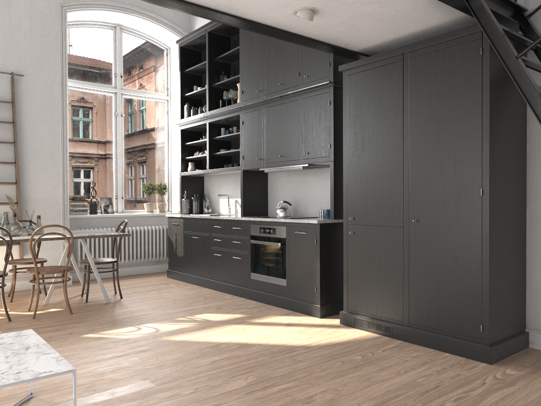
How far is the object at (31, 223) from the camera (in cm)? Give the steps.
Edges: (26, 209), (30, 235)
Actual size ≈ 28.8 cm
Size in pixels = √((30 - 26)² + (235 - 209)²) = 26 px
Focal length ≈ 470 px
Depth = focal length × actual size / size in pixels = 470 × 28.8 / 26 = 520.6 cm
